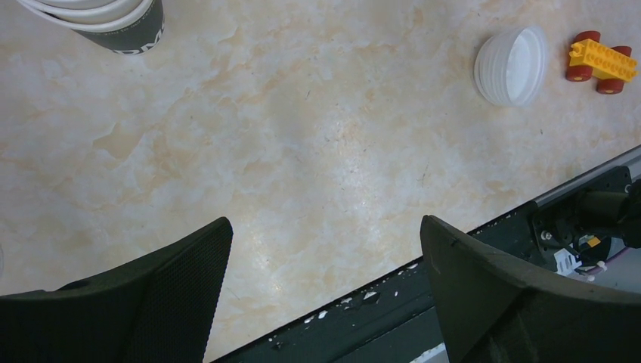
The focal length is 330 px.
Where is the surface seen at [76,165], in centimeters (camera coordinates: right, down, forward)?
(-22.8, -1.4, 29.5)

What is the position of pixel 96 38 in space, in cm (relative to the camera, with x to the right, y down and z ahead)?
(-16.6, -10.3, 23.4)

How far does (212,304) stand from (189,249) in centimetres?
3.2

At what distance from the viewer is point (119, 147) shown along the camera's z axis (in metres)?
0.304

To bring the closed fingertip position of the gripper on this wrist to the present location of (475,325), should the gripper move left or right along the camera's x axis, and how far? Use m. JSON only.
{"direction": "right", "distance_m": 0.044}

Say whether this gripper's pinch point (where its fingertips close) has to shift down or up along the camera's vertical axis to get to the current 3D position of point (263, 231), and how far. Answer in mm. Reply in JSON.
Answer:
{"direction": "down", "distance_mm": 34}

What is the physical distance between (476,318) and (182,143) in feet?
0.990

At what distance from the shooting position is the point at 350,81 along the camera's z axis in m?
0.365

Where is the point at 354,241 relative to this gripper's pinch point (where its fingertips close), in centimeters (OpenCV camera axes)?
(3.3, 5.1, 23.3)

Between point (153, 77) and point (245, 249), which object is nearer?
point (153, 77)

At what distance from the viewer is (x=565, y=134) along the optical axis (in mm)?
466

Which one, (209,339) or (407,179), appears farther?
(407,179)

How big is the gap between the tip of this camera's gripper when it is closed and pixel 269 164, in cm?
21.0

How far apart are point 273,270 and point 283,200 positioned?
0.077 metres

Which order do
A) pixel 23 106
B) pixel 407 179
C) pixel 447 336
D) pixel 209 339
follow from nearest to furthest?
pixel 447 336, pixel 23 106, pixel 209 339, pixel 407 179

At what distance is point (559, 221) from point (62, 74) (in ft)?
1.986

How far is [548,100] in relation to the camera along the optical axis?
452 mm

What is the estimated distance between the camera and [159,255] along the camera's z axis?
98 millimetres

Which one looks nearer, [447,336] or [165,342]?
[165,342]

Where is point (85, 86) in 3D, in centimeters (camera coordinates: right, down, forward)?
(-21.8, -8.6, 29.2)

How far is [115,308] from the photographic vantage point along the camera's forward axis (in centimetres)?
6.8

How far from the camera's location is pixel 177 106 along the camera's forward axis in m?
0.316

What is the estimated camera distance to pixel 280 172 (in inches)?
13.80

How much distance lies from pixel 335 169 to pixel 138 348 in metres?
0.302

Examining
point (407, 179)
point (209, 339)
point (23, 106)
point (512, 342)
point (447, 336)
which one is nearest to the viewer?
point (512, 342)

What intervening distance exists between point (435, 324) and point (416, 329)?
0.027 m

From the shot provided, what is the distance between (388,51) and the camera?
14.79 inches
